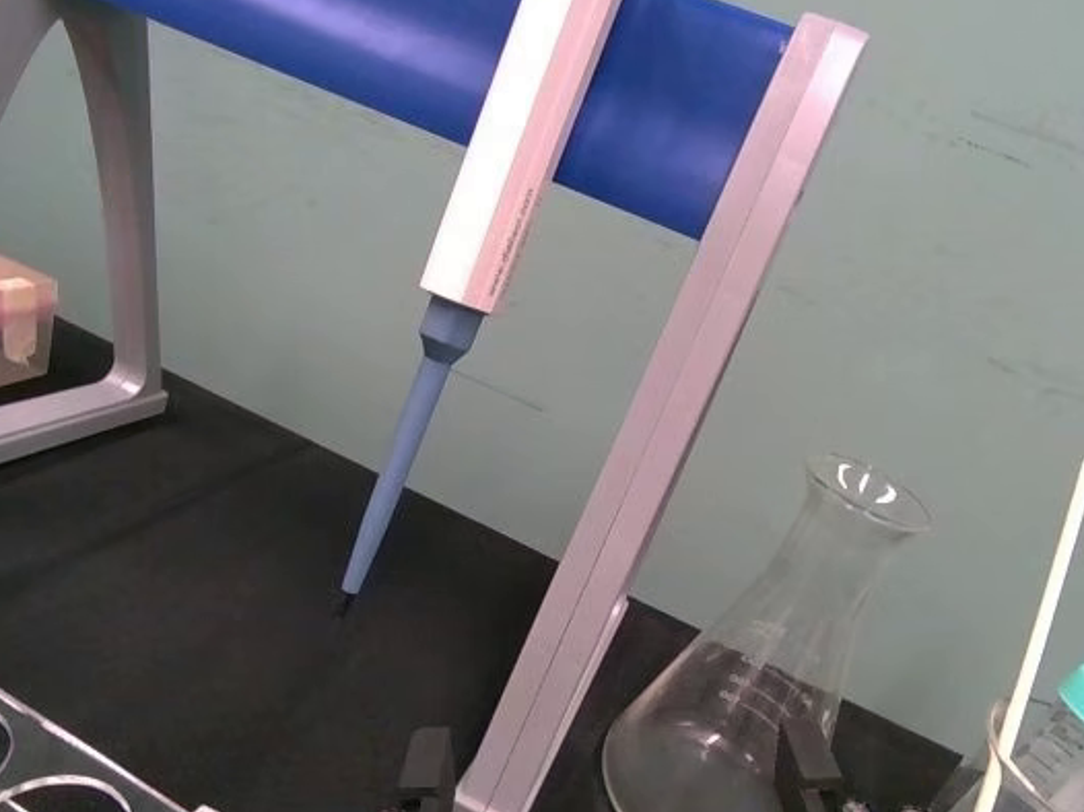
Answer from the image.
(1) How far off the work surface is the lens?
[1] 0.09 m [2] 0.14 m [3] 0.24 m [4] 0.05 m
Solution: 3
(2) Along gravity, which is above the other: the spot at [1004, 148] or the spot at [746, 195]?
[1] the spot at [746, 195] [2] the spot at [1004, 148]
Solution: 2
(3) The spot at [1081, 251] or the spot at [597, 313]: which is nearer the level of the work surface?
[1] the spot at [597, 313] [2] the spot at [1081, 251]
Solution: 1
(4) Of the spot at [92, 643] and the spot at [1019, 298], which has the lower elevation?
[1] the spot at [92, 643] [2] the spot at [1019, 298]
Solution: 1
